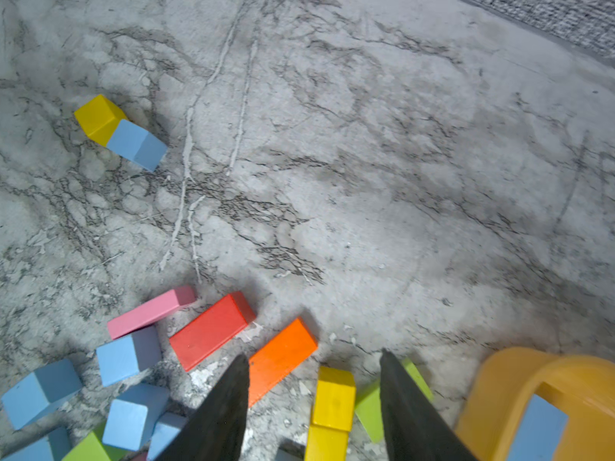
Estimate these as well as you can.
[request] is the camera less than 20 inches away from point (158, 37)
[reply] Yep.
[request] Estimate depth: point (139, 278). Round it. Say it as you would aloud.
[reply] Ten inches.
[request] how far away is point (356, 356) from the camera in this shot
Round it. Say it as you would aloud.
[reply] Nine inches.
